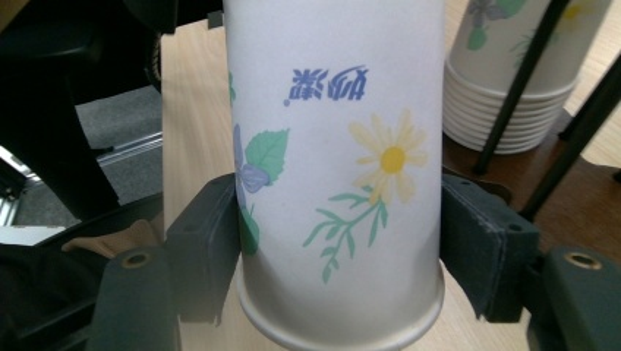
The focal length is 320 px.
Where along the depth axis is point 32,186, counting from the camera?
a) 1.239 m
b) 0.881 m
a
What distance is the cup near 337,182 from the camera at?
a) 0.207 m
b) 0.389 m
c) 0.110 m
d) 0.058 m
d
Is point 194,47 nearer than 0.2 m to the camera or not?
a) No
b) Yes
a
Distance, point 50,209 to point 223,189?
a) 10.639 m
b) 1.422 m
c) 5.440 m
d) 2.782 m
b
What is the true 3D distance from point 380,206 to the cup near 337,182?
0.010 m
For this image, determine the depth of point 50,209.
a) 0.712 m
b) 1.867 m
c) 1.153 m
c
